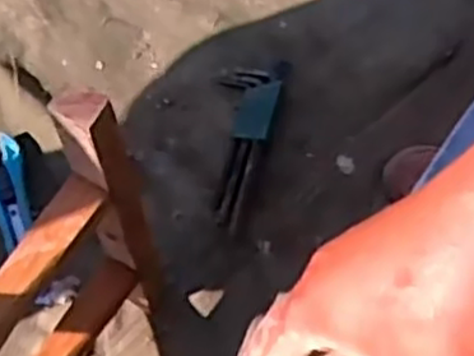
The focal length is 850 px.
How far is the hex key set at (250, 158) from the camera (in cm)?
79.5
